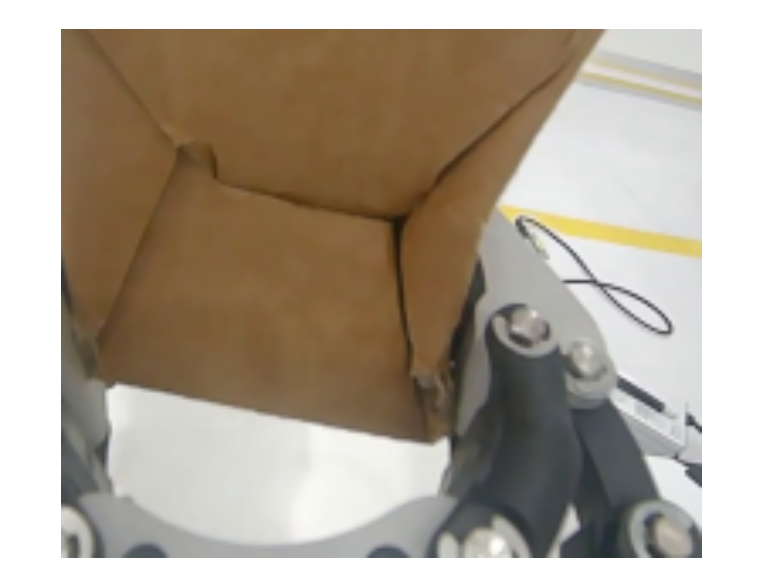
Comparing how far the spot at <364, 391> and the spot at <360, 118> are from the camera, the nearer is the spot at <360, 118>.
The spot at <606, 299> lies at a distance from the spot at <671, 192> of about 899 mm.
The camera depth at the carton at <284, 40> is 71 mm.
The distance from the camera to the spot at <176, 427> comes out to 286 mm.
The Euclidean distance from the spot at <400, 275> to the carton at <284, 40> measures 47 mm.
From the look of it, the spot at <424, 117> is 82 mm from the camera.
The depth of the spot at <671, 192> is 2321 mm.
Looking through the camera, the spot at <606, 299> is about 1678 mm away.
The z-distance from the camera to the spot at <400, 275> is 104 mm.
